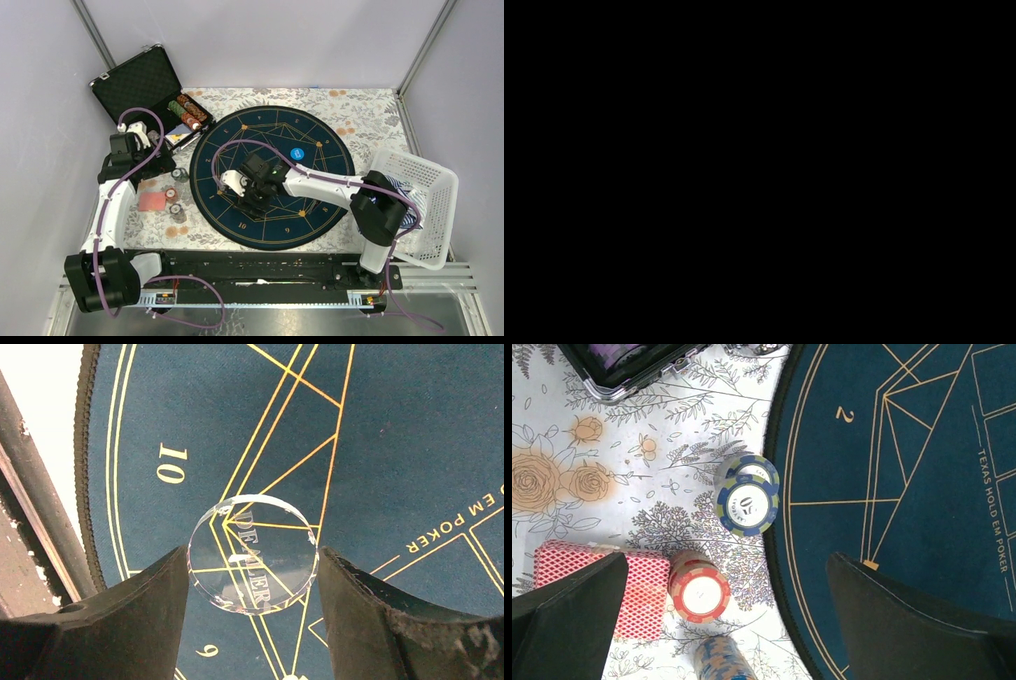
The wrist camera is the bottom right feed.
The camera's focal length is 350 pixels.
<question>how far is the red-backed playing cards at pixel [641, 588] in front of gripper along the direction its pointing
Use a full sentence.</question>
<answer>The gripper's remaining advance to be level with the red-backed playing cards at pixel [641, 588] is 3.7 cm.</answer>
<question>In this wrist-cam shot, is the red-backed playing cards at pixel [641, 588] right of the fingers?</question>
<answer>No</answer>
